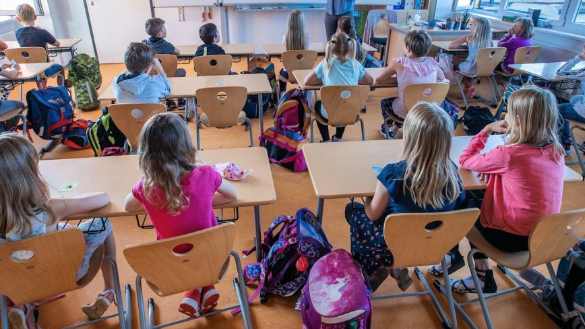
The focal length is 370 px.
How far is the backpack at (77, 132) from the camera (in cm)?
341.0
